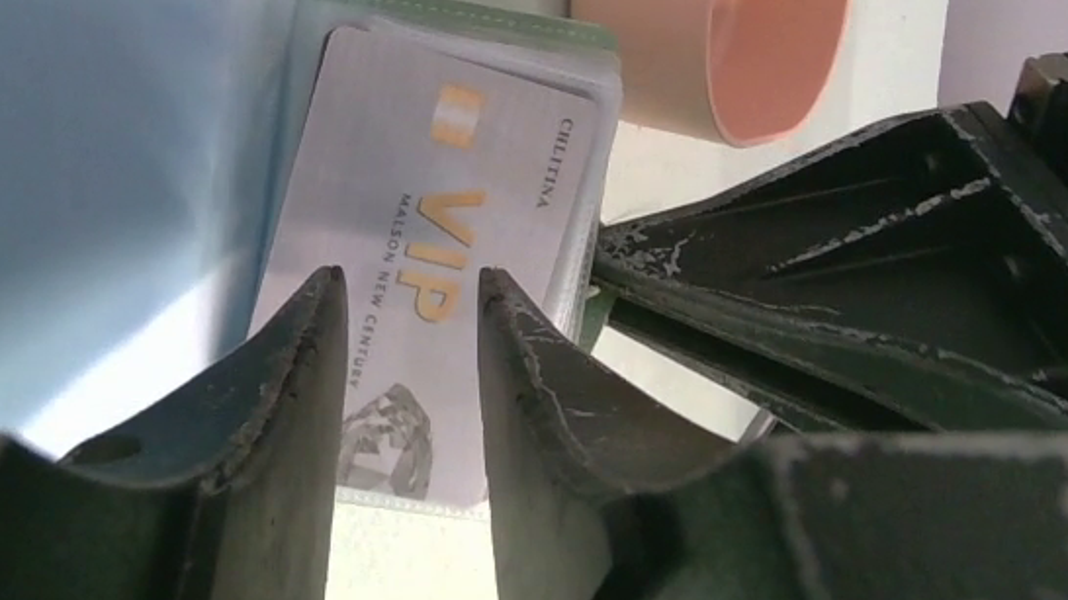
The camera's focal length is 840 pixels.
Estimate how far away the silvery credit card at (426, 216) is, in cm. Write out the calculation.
Actual size ~ 8.4 cm
Edge pixels: (353, 487), (469, 63)
Size in pixels = sqrt((469 - 353)**2 + (487 - 63)**2) = 440 px
Distance from the camera = focal length * actual size / size in pixels = 840 * 8.4 / 440 = 16.0 cm
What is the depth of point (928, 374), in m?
0.14
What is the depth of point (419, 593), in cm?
23.7
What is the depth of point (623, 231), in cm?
19.1
